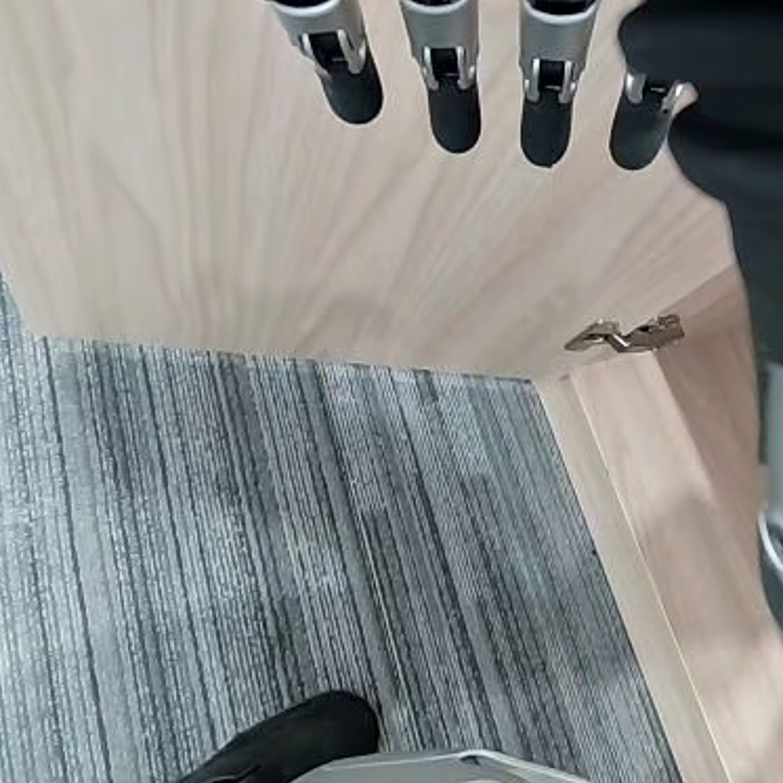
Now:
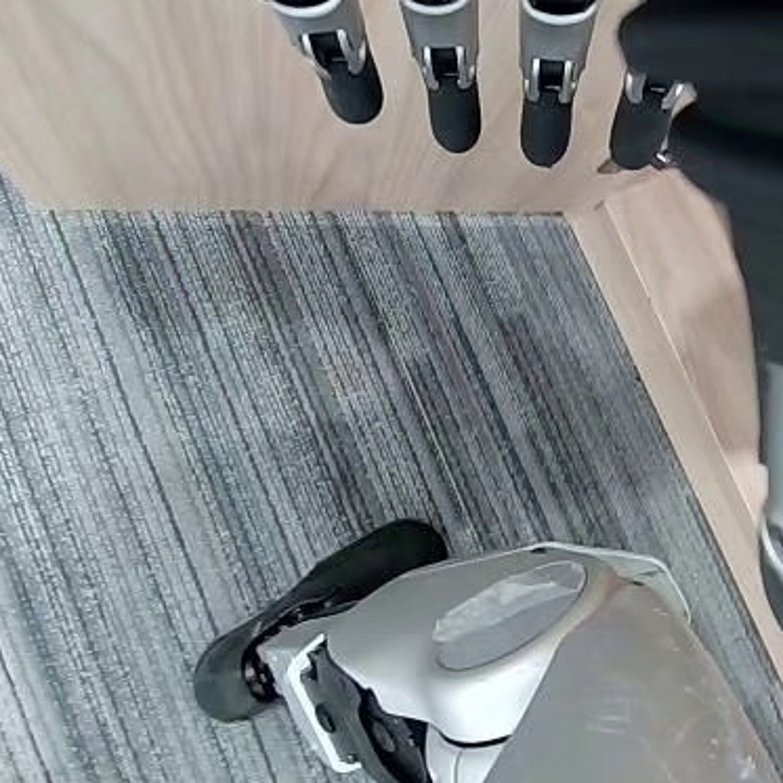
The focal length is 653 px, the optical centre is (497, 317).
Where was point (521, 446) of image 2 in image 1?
[470, 616]
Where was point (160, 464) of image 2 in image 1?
[92, 605]
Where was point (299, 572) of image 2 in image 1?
[215, 743]
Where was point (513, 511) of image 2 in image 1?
[454, 690]
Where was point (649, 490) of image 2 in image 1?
[599, 677]
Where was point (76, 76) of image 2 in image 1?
[108, 225]
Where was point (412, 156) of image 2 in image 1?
[396, 313]
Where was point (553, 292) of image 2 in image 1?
[515, 456]
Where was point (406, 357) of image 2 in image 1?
[363, 510]
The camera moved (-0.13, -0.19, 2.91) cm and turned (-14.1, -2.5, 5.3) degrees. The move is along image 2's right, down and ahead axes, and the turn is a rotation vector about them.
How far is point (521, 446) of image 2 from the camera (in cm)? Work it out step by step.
Same point in image 1: (470, 616)
Lens distortion: small
With the camera's turn undone = (470, 616) rotated by (14.1, 2.5, -5.3) degrees = (518, 438)
Shift in y = 438 - 446 = -8 px, too small to triangulate
Estimated depth ≈ 57.1 cm
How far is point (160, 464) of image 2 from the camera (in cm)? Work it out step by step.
Same point in image 1: (92, 605)
Lens distortion: small
With the camera's turn undone = (92, 605) rotated by (14.1, 2.5, -5.3) degrees = (178, 455)
Shift in x = 178 - 160 = 18 px
Pixels from centre = 178 - 497 = -319 px
Depth = (focal length · move right - pixels from centre · move ahead) / shift = (653 · (-0.13) - (-319) · 2.91) / 18 = (-84.89 - (-928.29)) / 18 = 843.4 / 18 = 46.9 cm
